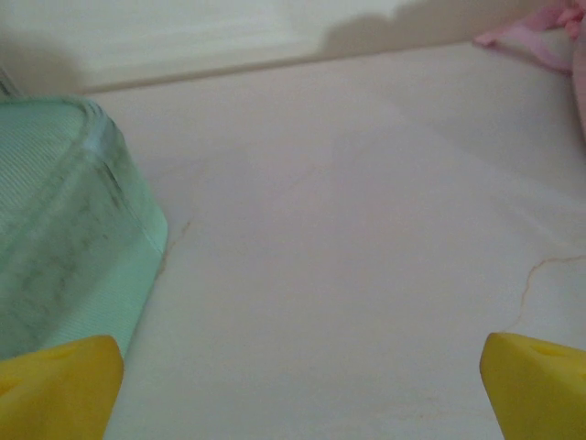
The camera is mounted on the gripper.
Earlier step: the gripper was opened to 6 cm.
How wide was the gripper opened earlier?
It was opened to 6 cm.

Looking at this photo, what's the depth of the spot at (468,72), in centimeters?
34.8

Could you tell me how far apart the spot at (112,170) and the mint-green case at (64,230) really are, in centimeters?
4.3

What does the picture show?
A pale surface with a mint-green mesh-textured item on the left, something pink at the top right, and two yellow gripper fingers at the bottom corners.

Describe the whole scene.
The view looks over a whitish surface with thin brownish crack-like lines and a pale wall or panel behind it. A scuffed mint-green item with a woven texture sits on the left, and part of a pink item is visible at the top right. The gripper's yellow fingers show at the lower left and lower right, with nothing between them.

